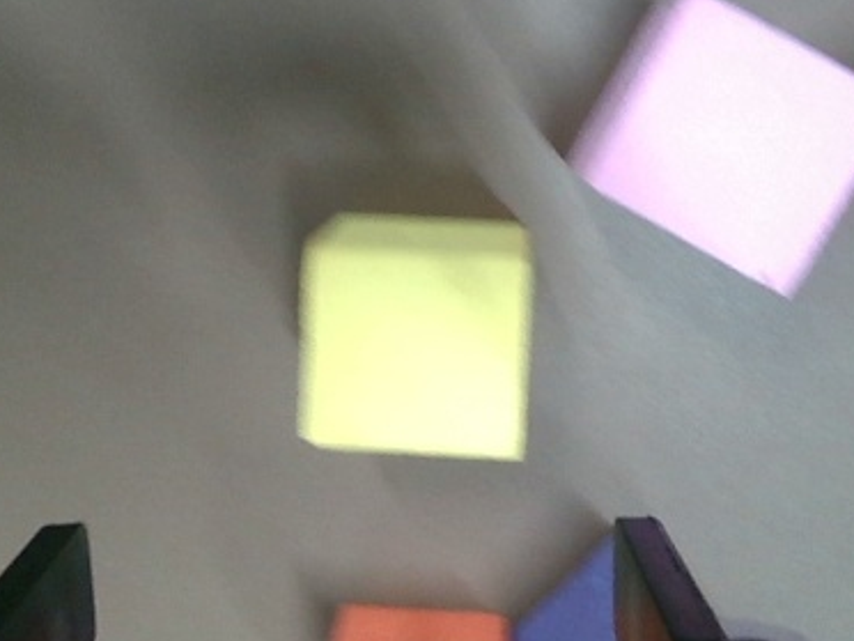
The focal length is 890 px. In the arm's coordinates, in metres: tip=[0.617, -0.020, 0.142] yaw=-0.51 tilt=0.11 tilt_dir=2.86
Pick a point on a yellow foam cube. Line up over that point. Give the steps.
Yellow foam cube: pixel (416, 302)
Where the gripper would land: (402, 384)
Gap right in the image ≈ 0.004 m
Gap up in the image ≈ 0.023 m
Image right, in the arm's axes = (cos(yaw), sin(yaw)) = (cos(-0.51), sin(-0.51)) = (0.873, -0.488)
Image up, in the arm's axes = (-sin(yaw), cos(yaw)) = (0.488, 0.873)
Move = gap right × image right + gap up × image up = 0.004 × (0.873, -0.488) + 0.023 × (0.488, 0.873) = (0.015, 0.018) m
Goal = tip + move = (0.617, -0.020) + (0.015, 0.018) = (0.632, -0.002) m
Length of the move = √(0.015² + 0.018²) = 0.023 m
Lined up before moving (within 0.02 m)? 0.023 ≥ 0.02, so no
